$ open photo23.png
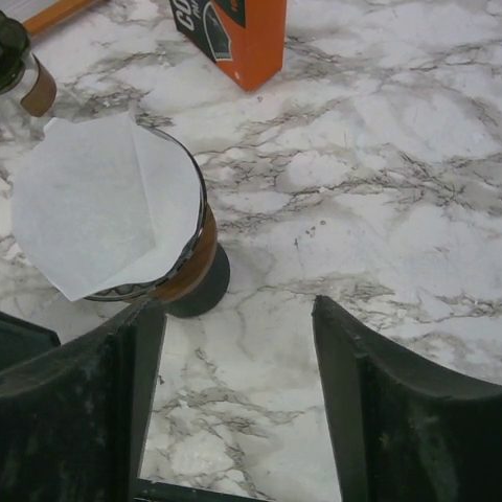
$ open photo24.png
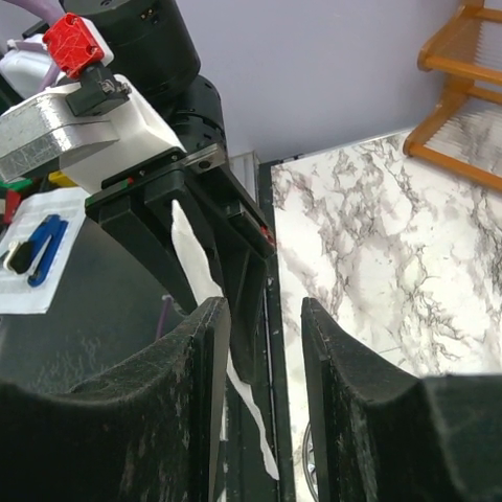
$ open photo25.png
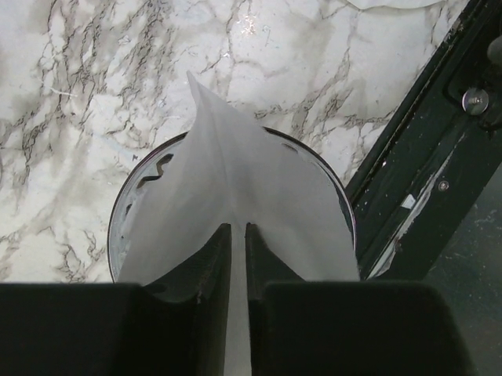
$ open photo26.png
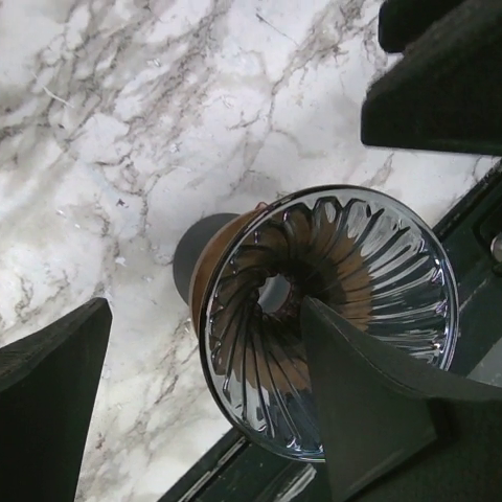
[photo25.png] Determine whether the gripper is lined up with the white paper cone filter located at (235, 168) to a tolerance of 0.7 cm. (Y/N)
N.

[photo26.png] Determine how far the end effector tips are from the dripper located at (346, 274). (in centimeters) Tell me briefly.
Around 8 cm, I'd say.

